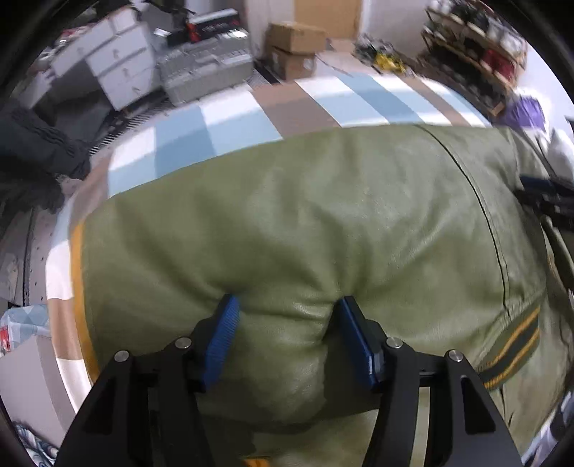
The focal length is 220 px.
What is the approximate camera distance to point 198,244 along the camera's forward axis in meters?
0.114

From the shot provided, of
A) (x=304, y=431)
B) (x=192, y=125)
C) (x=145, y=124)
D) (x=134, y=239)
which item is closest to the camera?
(x=304, y=431)

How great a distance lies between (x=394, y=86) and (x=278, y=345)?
378mm

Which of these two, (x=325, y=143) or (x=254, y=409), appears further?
(x=325, y=143)

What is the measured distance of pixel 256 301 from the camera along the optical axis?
4.36 inches

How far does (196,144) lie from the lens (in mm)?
210

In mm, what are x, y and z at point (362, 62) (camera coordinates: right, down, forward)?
(492, -1185, 1024)

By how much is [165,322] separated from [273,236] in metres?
0.075

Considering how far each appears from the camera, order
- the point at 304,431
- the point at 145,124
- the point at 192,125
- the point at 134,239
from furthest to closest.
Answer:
1. the point at 145,124
2. the point at 192,125
3. the point at 134,239
4. the point at 304,431

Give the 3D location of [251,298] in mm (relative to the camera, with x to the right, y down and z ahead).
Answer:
(-18, 28, 111)

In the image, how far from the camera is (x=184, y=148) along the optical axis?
0.684 ft

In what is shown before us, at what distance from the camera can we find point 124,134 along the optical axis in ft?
2.824

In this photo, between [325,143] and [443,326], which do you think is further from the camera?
[325,143]

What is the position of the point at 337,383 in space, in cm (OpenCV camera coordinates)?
(2.5, 6.9, 9.3)

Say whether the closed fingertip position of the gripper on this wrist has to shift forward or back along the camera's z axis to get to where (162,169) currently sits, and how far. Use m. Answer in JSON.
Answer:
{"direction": "forward", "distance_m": 0.068}

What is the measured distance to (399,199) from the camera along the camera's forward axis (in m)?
0.127

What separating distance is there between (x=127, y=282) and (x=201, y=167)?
90 mm

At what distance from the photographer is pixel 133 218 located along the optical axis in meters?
0.123

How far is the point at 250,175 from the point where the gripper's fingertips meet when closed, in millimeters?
80

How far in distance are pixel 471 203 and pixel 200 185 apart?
204 millimetres

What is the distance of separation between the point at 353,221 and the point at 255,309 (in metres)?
0.070

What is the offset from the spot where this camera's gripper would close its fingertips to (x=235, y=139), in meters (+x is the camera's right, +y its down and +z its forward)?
(-0.053, -0.143, 0.078)

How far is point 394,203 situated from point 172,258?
0.446 feet

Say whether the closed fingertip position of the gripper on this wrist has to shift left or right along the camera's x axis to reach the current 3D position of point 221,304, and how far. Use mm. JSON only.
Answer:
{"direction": "left", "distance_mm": 32}

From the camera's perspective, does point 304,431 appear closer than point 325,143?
Yes

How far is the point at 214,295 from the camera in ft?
0.368

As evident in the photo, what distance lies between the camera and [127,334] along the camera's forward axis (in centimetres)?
9.7
